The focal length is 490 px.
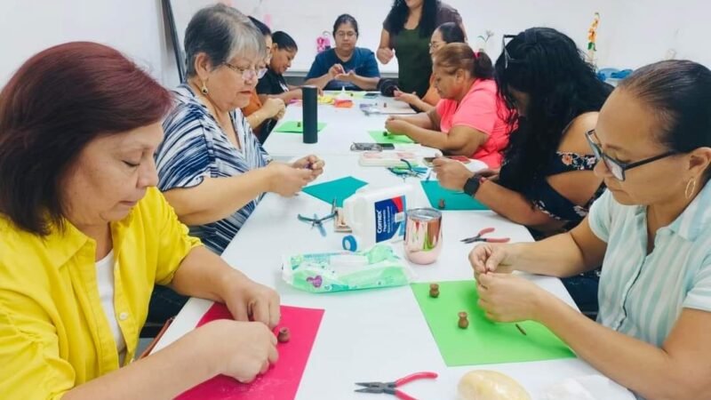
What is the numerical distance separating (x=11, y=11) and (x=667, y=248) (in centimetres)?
206

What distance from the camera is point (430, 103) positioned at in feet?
11.2

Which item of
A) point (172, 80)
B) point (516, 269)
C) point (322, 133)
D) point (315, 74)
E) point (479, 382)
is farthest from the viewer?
point (315, 74)

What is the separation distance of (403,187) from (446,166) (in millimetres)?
402

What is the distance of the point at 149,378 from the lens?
728 mm

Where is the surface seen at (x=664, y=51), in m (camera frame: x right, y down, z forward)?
(2.63, -1.27, 4.20)

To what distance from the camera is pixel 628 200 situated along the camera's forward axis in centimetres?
97

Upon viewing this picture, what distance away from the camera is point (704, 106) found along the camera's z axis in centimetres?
85

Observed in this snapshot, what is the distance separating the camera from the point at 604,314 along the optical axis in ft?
3.68

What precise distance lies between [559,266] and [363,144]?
1274mm

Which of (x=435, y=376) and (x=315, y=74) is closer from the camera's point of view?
(x=435, y=376)

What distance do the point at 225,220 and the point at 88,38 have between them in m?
1.37

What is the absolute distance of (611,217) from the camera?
1.17m

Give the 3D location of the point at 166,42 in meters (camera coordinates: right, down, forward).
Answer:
(-1.27, -1.06, 3.32)

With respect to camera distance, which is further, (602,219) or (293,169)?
(293,169)

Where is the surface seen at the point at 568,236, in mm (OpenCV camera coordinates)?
(546, 95, 1266)

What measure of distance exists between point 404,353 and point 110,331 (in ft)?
1.75

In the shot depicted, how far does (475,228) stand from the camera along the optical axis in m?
1.45

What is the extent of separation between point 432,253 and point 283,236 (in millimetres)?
417

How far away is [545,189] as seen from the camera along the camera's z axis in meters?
1.47

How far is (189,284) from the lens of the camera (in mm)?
1073

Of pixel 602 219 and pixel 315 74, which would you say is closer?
pixel 602 219

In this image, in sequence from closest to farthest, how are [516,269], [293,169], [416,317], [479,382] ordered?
1. [479,382]
2. [416,317]
3. [516,269]
4. [293,169]
